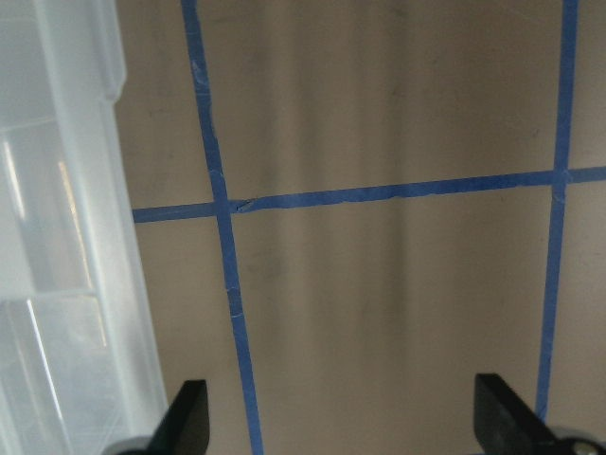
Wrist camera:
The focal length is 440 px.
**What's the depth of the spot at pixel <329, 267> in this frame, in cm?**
32.1 centimeters.

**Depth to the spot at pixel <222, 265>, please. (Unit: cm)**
31.8 centimeters.

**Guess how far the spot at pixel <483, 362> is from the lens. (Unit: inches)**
13.6 inches.

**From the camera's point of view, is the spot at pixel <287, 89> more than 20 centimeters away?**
Yes.

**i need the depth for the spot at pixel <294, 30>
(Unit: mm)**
275 millimeters.

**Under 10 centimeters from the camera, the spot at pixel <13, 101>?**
No.

